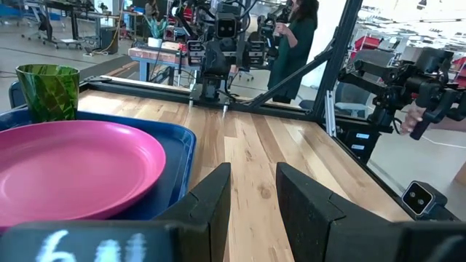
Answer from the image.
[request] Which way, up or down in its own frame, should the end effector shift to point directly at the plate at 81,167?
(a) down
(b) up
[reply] (a)
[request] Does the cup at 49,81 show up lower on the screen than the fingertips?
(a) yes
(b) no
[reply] (b)
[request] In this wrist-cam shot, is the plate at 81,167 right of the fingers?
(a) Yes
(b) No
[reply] (b)
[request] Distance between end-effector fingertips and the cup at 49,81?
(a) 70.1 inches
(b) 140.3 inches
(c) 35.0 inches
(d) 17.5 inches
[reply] (d)
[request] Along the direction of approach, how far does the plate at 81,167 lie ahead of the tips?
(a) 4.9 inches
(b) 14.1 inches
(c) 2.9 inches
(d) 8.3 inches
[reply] (d)
